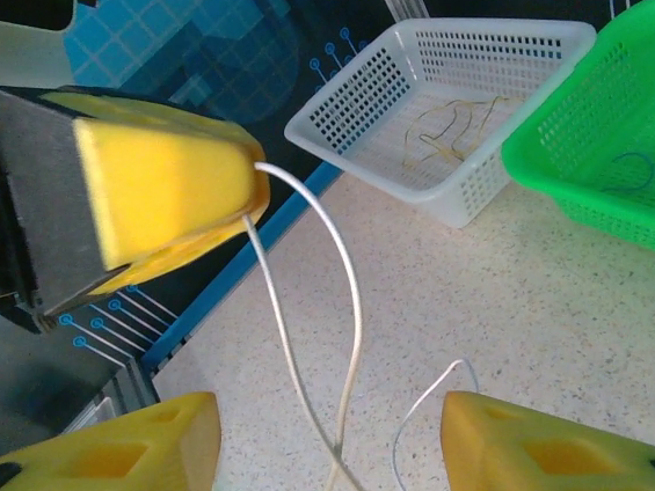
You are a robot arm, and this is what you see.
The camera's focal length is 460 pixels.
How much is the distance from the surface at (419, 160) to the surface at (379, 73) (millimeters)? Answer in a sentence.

It comes to 181 mm.

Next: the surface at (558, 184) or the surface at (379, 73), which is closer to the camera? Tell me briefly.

The surface at (558, 184), it seems.

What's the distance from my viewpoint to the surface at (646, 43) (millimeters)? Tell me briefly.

Close to 451 mm.

